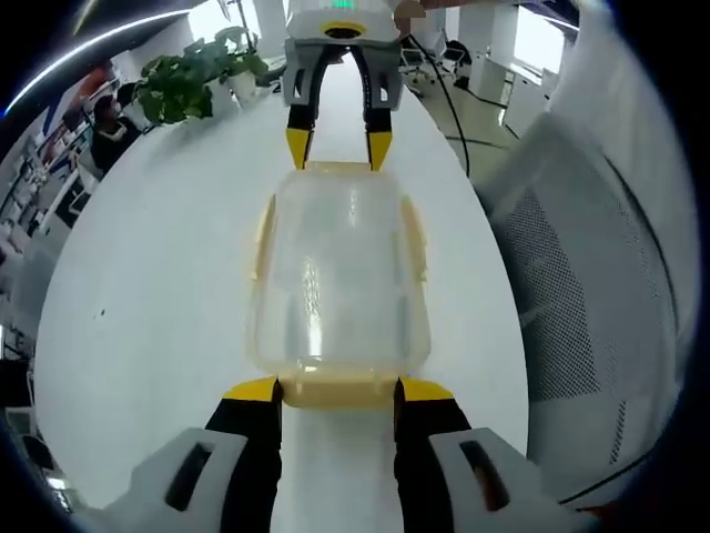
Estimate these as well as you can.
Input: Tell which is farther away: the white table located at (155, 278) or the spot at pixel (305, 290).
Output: the white table located at (155, 278)
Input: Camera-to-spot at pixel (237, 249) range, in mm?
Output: approx. 268 mm
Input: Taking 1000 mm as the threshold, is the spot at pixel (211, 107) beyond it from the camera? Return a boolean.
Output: false
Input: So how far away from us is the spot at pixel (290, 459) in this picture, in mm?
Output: approx. 156 mm
